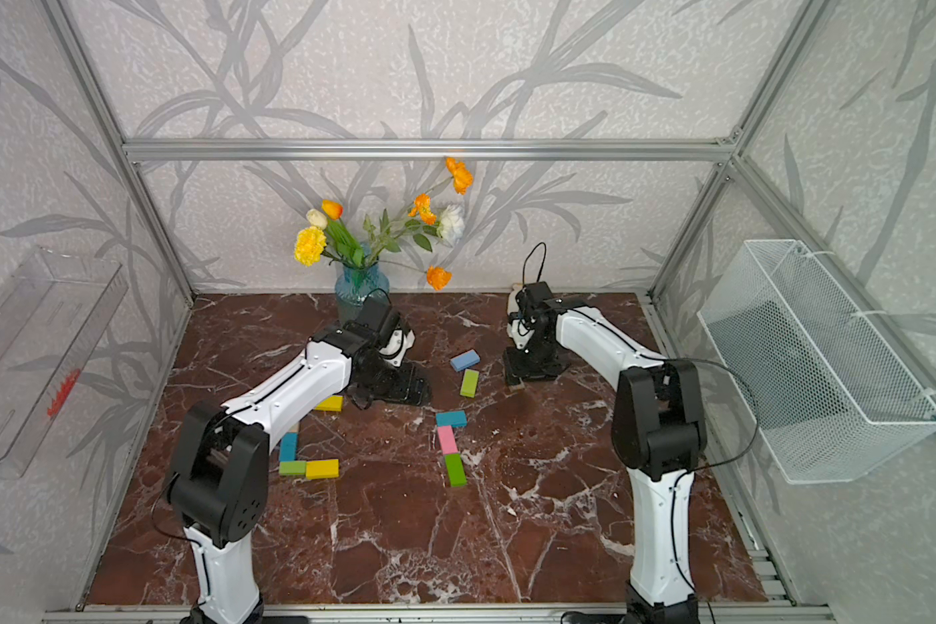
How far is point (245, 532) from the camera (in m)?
0.518
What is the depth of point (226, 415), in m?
0.513
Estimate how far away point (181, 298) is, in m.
1.241
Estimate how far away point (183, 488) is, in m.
0.509
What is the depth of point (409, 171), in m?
1.024
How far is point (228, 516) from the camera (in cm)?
48.9
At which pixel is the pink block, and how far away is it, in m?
(448, 442), 0.962 m
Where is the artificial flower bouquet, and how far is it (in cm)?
(328, 234), 100.9 cm
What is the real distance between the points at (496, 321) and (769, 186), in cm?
57.7
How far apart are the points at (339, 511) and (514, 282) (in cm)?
71.1
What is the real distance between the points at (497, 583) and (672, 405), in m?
0.412
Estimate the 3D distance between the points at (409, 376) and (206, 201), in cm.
62.3
